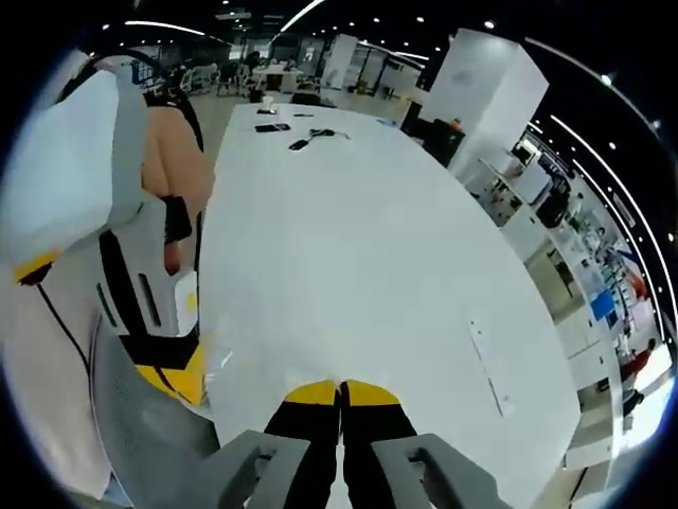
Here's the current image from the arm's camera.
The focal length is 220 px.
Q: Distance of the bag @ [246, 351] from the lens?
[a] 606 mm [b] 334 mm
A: b
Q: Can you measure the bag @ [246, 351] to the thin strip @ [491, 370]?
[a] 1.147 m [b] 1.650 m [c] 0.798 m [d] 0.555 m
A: d
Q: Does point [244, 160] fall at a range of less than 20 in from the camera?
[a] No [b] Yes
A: a
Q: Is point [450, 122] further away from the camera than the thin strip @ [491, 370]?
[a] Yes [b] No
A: a
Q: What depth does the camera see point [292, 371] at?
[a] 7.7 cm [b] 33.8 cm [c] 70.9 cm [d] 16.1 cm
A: b
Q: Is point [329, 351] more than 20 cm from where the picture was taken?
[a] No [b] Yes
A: b
